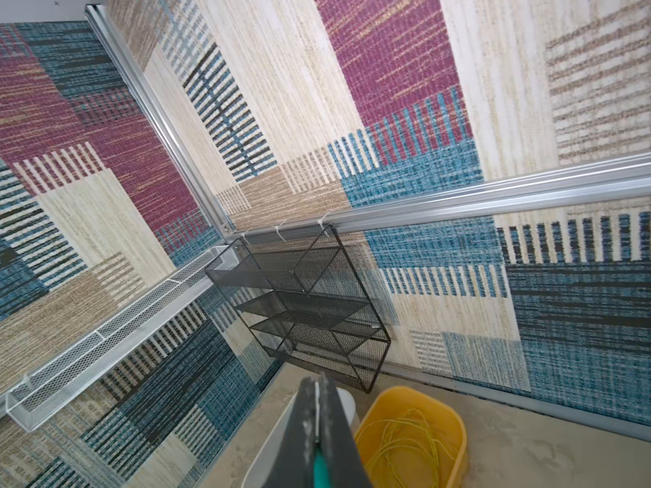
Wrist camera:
Let me know the depth of the point at (306,419). Use millimetres. Return JSON.
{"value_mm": 74}
Estimate depth: the point at (479,323). Use millimetres. Return JSON.
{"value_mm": 498}
What's the length of the vector from the point at (306,419) to the point at (80,205)? Use millimetres. Return JSON.
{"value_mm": 709}
What's the distance from my viewpoint to the point at (438,362)? Use millimetres. Return JSON.
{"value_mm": 597}
Is the point at (80,205) nearer than 1000 mm to the camera or not? Return JSON.
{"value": true}
Depth reading at the point at (449,424)? Use millimetres. Return JSON.
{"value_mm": 469}
Please report the distance between the lens and the point at (444,267). Use millimetres. Return JSON.
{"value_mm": 478}
